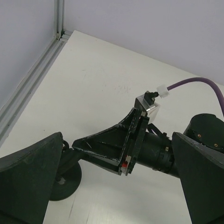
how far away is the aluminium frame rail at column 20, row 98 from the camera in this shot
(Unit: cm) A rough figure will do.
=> I'd estimate 58 centimetres.
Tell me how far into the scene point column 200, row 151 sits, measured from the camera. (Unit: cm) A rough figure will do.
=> The depth is 10 centimetres.
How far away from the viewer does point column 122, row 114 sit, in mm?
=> 594 millimetres.
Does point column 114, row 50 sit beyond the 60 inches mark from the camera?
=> No.
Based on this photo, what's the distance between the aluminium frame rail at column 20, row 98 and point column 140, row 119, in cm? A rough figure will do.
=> Roughly 44 centimetres.
